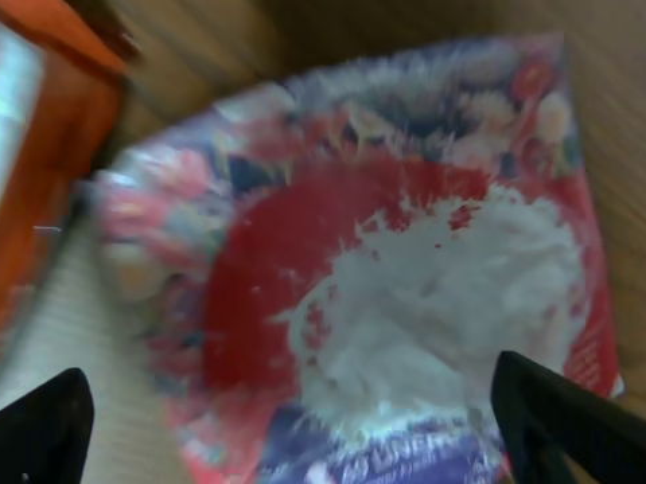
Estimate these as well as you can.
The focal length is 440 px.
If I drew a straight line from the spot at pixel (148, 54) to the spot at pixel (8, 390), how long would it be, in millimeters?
110 mm
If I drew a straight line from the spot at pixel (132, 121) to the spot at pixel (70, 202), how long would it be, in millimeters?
31 mm
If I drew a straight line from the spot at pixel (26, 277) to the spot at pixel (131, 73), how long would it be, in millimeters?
65 mm
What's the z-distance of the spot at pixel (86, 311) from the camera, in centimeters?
12.9 cm
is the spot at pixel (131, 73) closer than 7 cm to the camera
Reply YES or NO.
NO
